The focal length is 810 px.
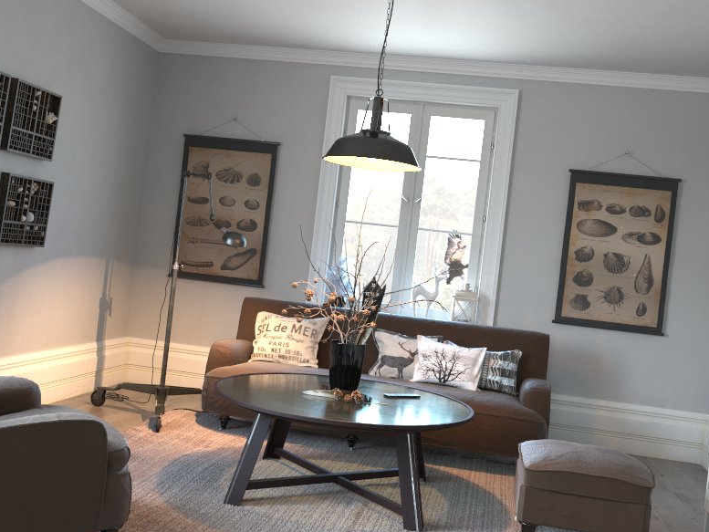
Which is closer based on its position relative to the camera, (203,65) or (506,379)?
(506,379)

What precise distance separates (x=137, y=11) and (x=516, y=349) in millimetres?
3528

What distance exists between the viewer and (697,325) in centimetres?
577

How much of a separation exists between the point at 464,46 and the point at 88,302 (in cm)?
323

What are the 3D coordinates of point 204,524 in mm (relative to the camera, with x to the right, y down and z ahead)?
(-623, 1075, 3395)

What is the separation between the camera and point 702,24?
4588 millimetres

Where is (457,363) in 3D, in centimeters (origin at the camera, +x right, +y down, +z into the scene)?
(66, 62, 513)

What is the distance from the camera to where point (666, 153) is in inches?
229

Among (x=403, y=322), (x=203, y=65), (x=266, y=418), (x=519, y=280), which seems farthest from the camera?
(x=203, y=65)

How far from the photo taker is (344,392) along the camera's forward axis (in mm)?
4037

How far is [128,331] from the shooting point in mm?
6526

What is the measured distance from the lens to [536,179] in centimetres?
598

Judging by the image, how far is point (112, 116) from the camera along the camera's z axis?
19.3 feet

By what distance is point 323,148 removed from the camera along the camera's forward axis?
622 cm

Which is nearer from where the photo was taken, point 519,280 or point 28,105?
point 28,105

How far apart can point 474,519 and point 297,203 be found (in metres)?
3.14

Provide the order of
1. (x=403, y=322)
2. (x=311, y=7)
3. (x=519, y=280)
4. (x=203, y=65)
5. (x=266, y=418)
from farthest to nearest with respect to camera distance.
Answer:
(x=203, y=65) > (x=519, y=280) > (x=403, y=322) > (x=311, y=7) > (x=266, y=418)

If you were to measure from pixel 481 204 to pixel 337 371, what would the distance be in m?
2.51

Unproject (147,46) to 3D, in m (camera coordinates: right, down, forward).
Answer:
(-1.61, -1.71, 6.29)

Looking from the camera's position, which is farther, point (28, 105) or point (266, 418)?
point (28, 105)

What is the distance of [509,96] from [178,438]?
3.39m

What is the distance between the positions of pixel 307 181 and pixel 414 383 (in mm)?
1990

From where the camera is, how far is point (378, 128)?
4137 millimetres
